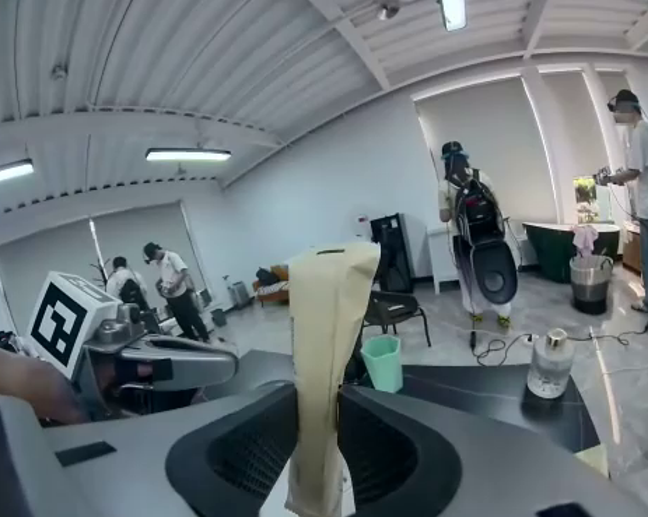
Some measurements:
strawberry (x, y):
No strawberry in view.
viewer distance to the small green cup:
1.0 feet.
